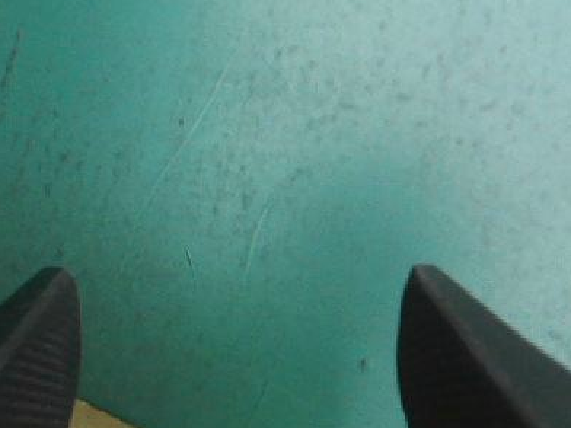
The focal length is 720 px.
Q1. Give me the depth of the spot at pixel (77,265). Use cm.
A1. 28.8 cm.

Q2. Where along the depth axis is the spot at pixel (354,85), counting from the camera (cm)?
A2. 27.2 cm.

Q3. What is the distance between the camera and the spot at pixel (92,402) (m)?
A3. 0.290 m.

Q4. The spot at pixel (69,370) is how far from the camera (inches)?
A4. 4.6 in.

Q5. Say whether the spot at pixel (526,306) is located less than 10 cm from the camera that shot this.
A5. No.

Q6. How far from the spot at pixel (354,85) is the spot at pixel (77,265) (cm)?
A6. 13.1 cm.

